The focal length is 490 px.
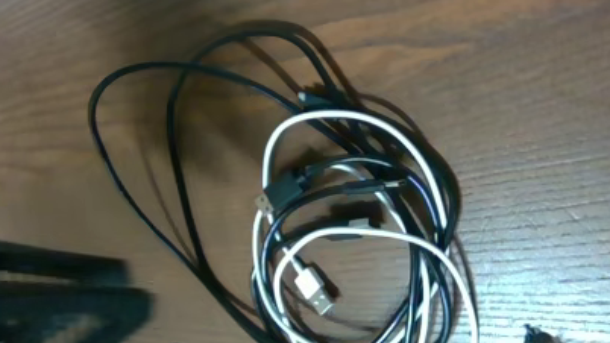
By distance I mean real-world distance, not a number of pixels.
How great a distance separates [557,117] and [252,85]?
0.532 feet

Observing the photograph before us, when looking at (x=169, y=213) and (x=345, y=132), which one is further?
(x=169, y=213)

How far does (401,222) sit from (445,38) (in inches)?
3.47

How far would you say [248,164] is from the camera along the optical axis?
30.2 cm

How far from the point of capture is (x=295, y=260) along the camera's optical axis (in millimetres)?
288

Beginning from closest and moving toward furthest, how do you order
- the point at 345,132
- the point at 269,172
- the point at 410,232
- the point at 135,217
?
the point at 410,232
the point at 345,132
the point at 269,172
the point at 135,217

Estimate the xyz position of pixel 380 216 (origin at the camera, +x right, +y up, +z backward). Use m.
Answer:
(0.040, -0.024, -0.256)

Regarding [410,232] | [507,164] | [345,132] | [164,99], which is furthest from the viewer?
[164,99]

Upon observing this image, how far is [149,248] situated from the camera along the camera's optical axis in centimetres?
36.8

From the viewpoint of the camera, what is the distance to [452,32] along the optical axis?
222 millimetres

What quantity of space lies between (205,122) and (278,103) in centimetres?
5.9

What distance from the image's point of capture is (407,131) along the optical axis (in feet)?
0.791

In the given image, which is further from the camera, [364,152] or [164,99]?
[164,99]

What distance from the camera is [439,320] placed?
24.5cm

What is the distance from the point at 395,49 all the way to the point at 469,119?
0.050 meters

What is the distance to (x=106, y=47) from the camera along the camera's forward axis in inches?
14.16

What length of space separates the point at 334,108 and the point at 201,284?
16.5 centimetres

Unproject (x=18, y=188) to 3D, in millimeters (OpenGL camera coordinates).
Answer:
(-254, -17, -459)

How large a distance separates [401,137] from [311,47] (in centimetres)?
7.1

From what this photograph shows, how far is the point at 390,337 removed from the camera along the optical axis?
259mm

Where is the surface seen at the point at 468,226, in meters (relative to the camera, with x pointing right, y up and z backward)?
(0.078, -0.027, -0.230)

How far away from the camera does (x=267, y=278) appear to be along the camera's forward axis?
0.294 metres

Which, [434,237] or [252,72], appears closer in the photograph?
[434,237]
